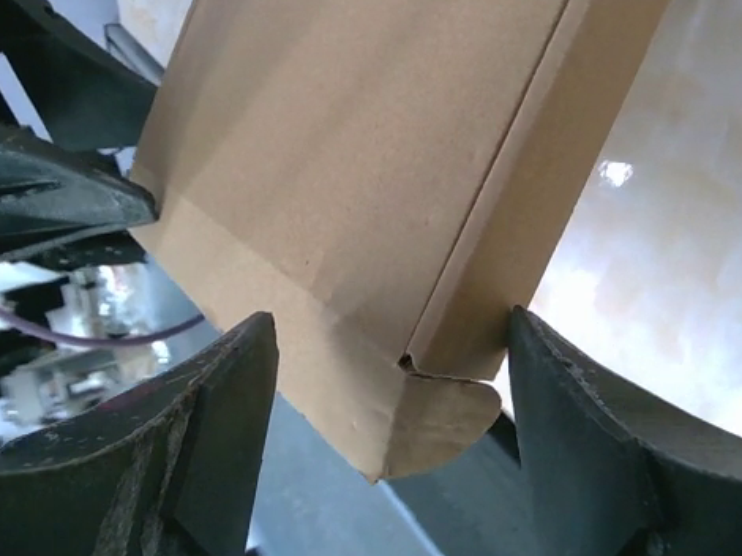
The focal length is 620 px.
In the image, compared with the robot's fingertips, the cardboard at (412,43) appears higher.
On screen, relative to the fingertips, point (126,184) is higher.
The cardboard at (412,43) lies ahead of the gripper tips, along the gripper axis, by 5.9 centimetres.
